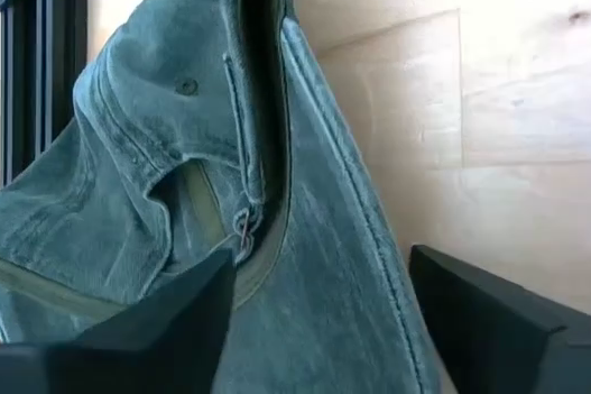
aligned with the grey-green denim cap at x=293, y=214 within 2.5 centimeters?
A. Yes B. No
A.
